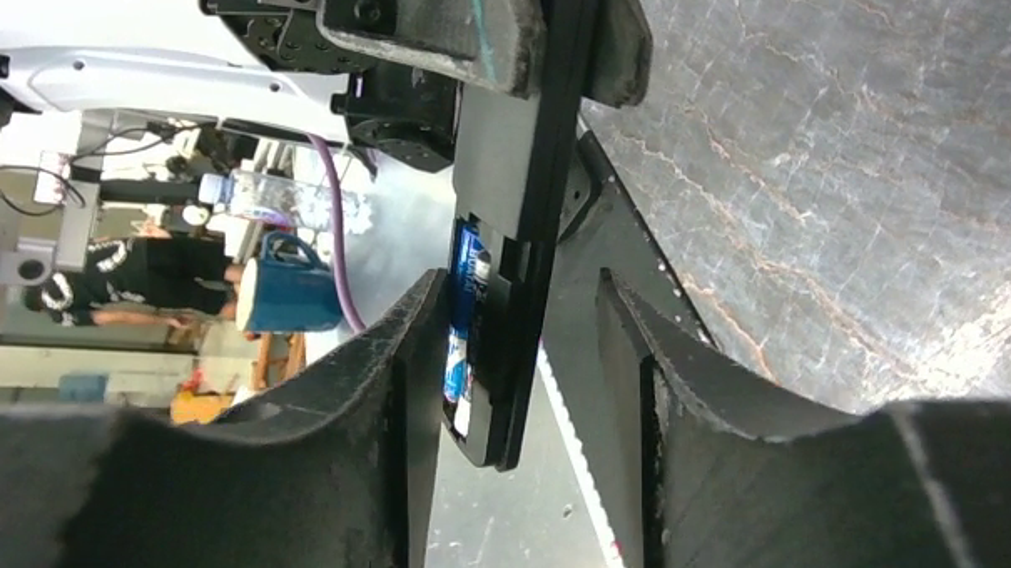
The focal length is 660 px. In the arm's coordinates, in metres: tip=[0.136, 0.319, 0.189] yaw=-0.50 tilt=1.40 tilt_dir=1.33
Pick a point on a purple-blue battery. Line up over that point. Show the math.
Purple-blue battery: pixel (470, 276)
Where the gripper would land: (920, 346)
Gap right in the picture ≈ 0.003 m
Gap up in the picture ≈ -0.002 m
Picture right, in the arm's axes = (cos(yaw), sin(yaw)) = (cos(-0.50), sin(-0.50)) = (0.878, -0.479)
Picture up, in the arm's axes = (-sin(yaw), cos(yaw)) = (0.479, 0.878)
Move = gap right × picture right + gap up × picture up = 0.003 × (0.878, -0.479) + (-0.002) × (0.479, 0.878) = (0.002, -0.003) m
New position = tip + move = (0.136, 0.319) + (0.002, -0.003) = (0.138, 0.316) m
Length of the move = √(0.002² + (-0.003)²) = 0.004 m
Lined up before moving (within 0.02 m)? 0.004 < 0.02, so yes
